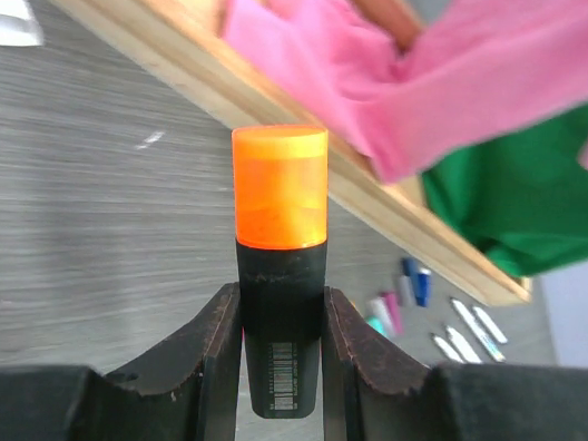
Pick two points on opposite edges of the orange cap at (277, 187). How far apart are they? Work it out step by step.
Physical size ≈ 2.6 cm
Opposite edges: (234, 187), (326, 187)
Size in pixels = 326 - 234 = 92 px
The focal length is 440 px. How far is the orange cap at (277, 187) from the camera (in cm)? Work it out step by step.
Depth = focal length * physical size / size in pixels = 440 * 2.6 / 92 = 12.4 cm
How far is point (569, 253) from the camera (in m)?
0.457
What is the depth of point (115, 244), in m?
0.264
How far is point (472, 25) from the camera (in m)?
0.380
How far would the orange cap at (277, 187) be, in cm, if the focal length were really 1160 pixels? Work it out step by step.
Depth = focal length * physical size / size in pixels = 1160 * 2.6 / 92 = 32.8 cm
